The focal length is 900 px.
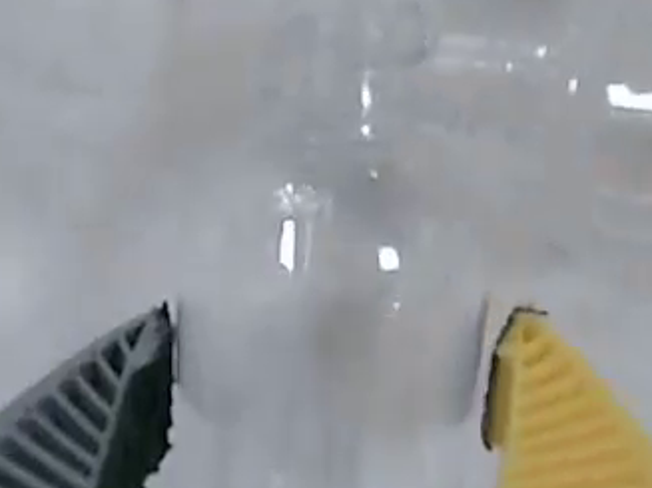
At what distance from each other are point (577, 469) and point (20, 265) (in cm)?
8.8

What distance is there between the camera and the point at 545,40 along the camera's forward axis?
13.4cm

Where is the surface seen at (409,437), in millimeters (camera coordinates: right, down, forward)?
(14, 33, 158)

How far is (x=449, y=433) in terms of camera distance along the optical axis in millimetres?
158

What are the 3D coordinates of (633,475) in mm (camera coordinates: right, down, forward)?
(31, 23, 96)

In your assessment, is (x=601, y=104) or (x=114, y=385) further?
(x=601, y=104)

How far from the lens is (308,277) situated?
0.145 metres

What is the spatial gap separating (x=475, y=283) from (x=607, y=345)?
2.5 cm

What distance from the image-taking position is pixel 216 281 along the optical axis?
0.144m

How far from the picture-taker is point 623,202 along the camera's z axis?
14.5 cm

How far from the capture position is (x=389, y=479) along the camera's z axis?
0.162 meters

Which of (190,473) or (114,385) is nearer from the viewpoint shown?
(114,385)

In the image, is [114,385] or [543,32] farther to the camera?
[543,32]

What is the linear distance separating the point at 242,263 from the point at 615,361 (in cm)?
6.4

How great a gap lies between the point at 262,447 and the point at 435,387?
3.1 cm

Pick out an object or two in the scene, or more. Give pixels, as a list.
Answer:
- clear bottle (333,321)

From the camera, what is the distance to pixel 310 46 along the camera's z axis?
0.429ft

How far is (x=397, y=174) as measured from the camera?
0.140 metres
